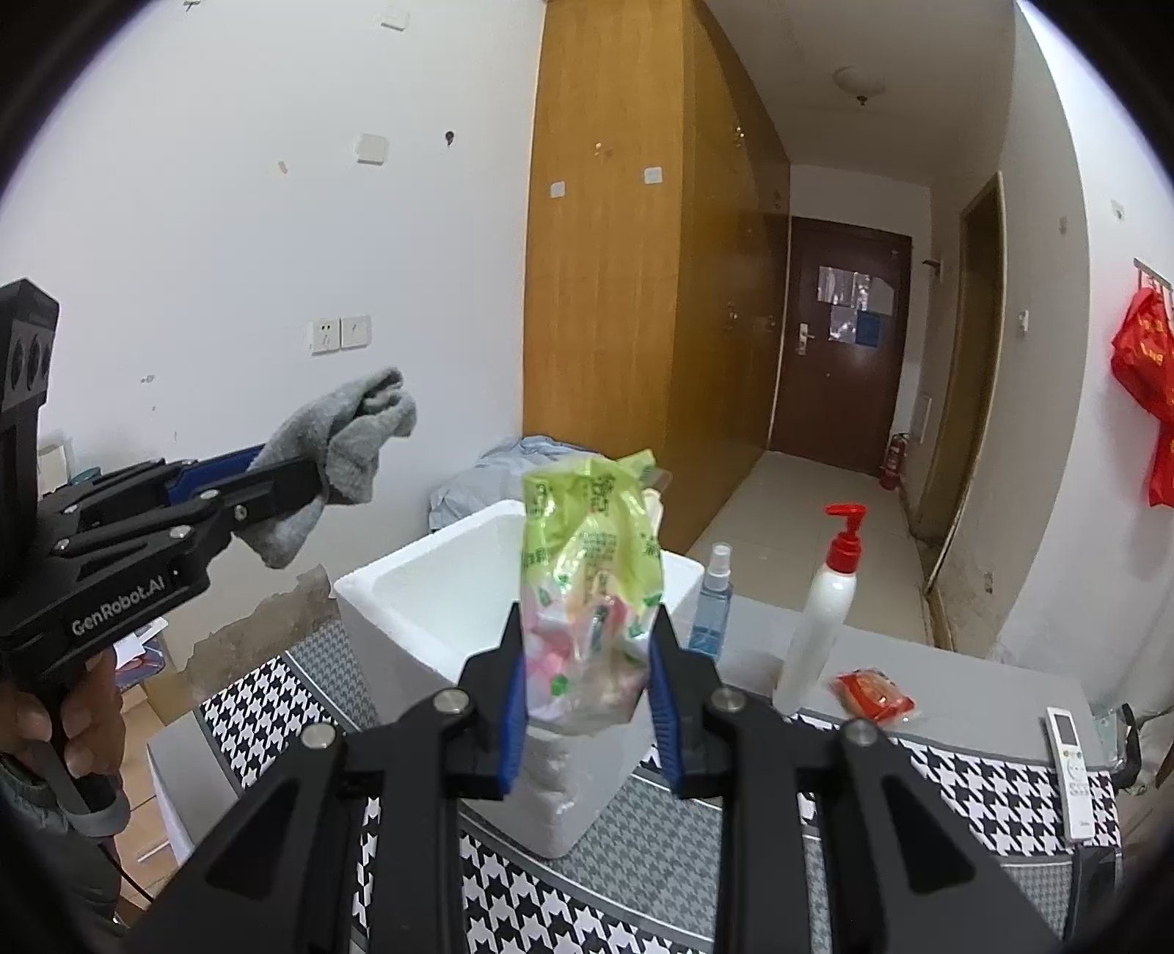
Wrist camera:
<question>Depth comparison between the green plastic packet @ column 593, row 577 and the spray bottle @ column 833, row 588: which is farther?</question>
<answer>It would be the spray bottle.</answer>
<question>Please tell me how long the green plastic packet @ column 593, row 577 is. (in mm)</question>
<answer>That's around 71 millimetres.</answer>
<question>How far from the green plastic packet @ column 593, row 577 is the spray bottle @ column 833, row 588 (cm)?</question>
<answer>Somewhere around 27.6 centimetres.</answer>
